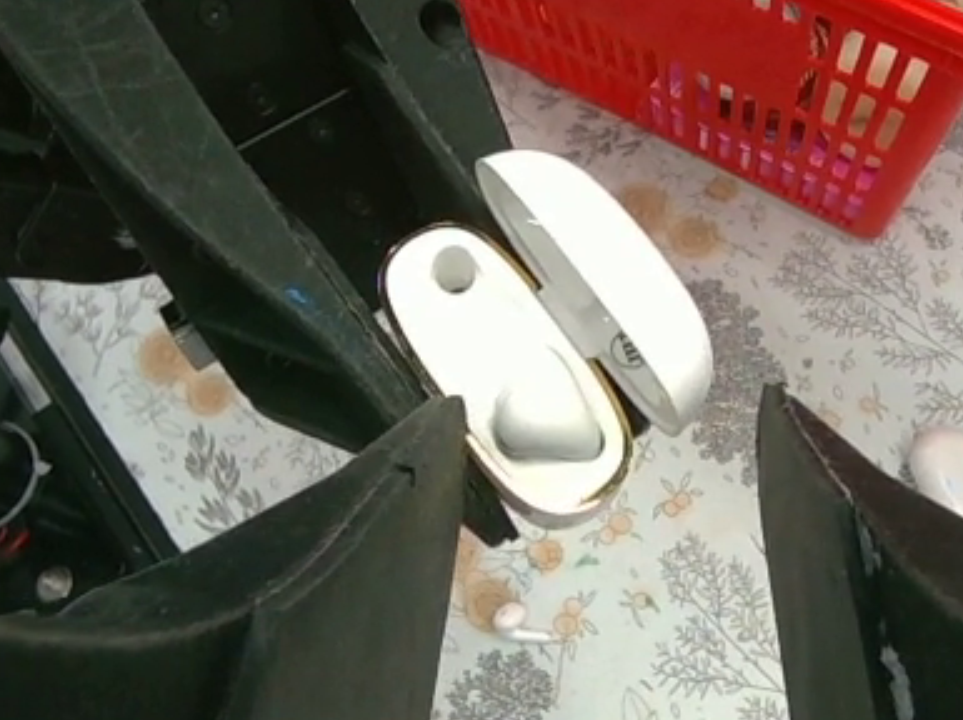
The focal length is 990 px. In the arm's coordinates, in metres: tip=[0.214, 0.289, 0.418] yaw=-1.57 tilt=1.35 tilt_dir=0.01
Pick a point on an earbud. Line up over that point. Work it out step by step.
Earbud: pixel (546, 421)
Going straight down, the gripper lands at: (614, 427)
Offset right in the picture ≈ -0.011 m
Offset up in the picture ≈ 0.000 m
Picture right, in the arm's axes = (cos(yaw), sin(yaw)) = (cos(-1.57), sin(-1.57)) = (0.001, -1.000)
Picture up, in the arm's axes = (-sin(yaw), cos(yaw)) = (1.000, 0.001)
Move = offset right · picture right + offset up · picture up = -0.011 · (0.001, -1.000) + 0.000 · (1.000, 0.001) = (0.000, 0.011) m
New position = tip + move = (0.214, 0.289) + (0.000, 0.011) = (0.214, 0.300) m
Length of the move = √(0.000² + 0.011²) = 0.011 m
Lined up to begin with (within 0.02 m)? 0.011 < 0.02, so yes
